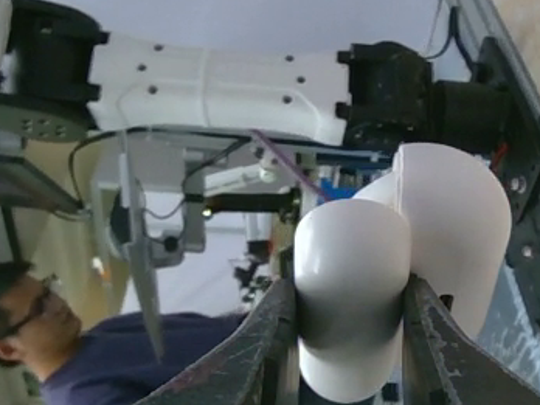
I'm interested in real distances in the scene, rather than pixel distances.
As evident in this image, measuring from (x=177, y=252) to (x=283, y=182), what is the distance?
571 millimetres

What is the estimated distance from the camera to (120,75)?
0.530 m

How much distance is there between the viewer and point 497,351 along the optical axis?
54.9 centimetres

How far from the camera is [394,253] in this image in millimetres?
127

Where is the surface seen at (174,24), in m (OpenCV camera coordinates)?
(-0.113, -0.219, 0.848)

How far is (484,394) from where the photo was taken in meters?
0.081

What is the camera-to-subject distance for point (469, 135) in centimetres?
54.9

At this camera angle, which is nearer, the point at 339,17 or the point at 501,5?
the point at 501,5

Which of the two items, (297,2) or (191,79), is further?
(297,2)

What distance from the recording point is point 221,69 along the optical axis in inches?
21.00

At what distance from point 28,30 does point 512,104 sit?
381mm

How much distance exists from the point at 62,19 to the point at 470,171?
0.460 meters

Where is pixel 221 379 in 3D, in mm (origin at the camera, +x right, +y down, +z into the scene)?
(-6, 23, 91)

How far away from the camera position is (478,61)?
631 millimetres

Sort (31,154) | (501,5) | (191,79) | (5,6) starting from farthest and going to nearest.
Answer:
(31,154)
(501,5)
(191,79)
(5,6)

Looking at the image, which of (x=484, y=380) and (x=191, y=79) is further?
(x=191, y=79)

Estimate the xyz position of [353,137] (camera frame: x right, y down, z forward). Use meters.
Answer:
(0.069, -0.053, 0.542)

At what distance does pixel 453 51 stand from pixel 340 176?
28.5 centimetres

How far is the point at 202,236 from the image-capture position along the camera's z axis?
106.8 centimetres

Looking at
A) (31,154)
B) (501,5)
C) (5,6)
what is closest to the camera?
(5,6)

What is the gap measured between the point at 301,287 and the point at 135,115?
0.433m

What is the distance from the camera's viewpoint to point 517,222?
518 mm

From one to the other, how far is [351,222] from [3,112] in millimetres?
446
